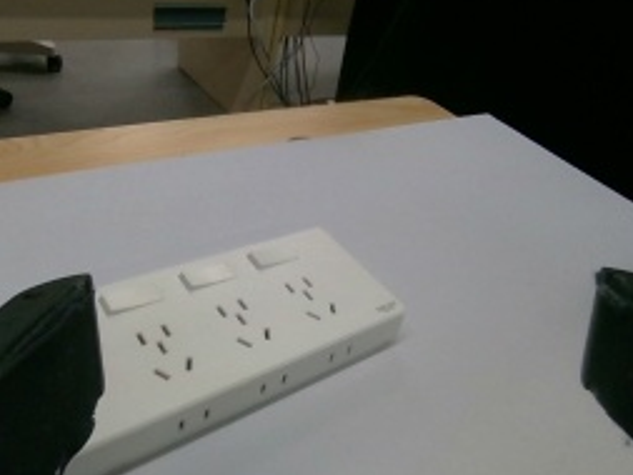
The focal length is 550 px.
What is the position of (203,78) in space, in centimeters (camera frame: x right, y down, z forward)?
(-43.1, -60.4, 207.4)

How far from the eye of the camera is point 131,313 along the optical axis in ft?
0.864

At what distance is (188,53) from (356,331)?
2.064 m

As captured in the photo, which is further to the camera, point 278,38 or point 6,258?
point 278,38

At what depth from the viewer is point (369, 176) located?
0.484 metres

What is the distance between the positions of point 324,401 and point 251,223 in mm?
154

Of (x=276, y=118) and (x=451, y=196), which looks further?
(x=276, y=118)

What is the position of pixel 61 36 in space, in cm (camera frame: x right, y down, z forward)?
(-64.7, -51.1, 135.9)

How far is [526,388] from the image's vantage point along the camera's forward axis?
1.049 ft

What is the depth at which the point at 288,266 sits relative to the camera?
0.320 m

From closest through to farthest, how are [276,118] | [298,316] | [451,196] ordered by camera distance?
[298,316] < [451,196] < [276,118]

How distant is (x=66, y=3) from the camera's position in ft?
4.327

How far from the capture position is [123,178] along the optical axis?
1.309 feet

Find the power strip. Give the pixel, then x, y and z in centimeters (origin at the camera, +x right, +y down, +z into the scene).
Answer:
(238, 338), at (-3.9, 5.1, 26.7)

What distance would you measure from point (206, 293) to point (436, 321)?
15.2cm

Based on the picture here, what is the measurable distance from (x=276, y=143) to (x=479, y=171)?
201 millimetres

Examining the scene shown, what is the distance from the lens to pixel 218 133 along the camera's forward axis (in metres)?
0.528

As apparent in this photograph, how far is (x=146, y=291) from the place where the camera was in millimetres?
276
